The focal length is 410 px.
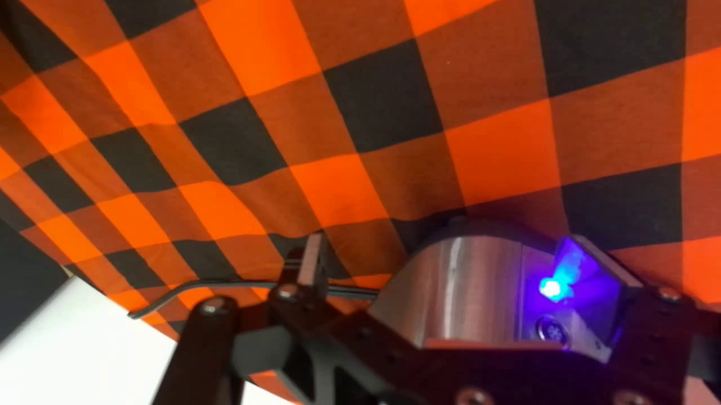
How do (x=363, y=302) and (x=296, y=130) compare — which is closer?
(x=296, y=130)

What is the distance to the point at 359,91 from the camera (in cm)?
16.5

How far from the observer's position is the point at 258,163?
8.06 inches

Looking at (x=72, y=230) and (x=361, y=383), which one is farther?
(x=72, y=230)

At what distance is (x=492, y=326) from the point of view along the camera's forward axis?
135 mm

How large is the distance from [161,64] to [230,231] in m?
0.100

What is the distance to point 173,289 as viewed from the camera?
0.296 meters

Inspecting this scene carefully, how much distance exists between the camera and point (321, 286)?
0.420 feet

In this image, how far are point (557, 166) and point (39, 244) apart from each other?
0.376 metres

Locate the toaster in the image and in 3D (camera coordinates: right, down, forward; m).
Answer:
(478, 286), at (0.042, 0.030, 0.147)

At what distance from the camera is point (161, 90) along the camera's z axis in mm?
195

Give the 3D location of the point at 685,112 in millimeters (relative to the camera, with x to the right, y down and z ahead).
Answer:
(106, -30, 135)

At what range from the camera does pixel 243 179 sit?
21.5 centimetres

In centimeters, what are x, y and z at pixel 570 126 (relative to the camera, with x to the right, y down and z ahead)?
(7.5, -2.8, 14.9)

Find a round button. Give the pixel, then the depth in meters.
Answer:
(551, 329), 0.135 meters

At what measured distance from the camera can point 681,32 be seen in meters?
0.123

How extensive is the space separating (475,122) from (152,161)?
6.82 inches

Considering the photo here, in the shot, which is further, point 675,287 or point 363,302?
point 363,302

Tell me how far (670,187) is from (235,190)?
0.637ft
